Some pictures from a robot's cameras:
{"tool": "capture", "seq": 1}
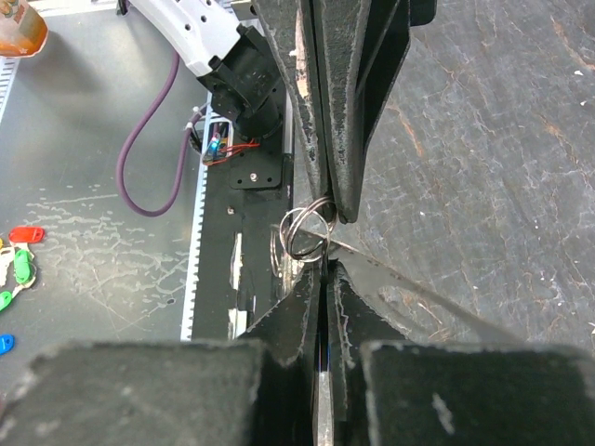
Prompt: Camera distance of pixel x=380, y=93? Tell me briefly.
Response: 143 mm.

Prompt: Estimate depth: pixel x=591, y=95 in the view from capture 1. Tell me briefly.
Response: 484 mm, roughly.

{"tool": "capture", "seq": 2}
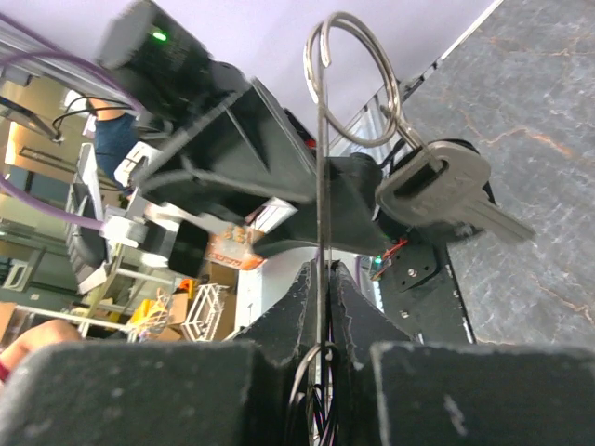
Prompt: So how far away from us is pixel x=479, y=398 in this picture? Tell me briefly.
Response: Somewhere near 29 mm.

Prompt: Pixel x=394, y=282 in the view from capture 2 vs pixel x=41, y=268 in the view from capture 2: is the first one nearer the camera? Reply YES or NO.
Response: YES

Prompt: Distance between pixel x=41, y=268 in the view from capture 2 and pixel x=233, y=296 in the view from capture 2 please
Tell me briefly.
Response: ~2868 mm

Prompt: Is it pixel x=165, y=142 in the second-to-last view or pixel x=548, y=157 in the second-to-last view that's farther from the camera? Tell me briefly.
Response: Pixel x=165, y=142 in the second-to-last view, by depth.

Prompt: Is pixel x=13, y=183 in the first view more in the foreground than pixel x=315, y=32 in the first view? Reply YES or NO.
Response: NO

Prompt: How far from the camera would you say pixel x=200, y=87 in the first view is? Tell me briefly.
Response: Close to 607 mm.

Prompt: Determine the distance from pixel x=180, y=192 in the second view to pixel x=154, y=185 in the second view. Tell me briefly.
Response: roughly 15 mm

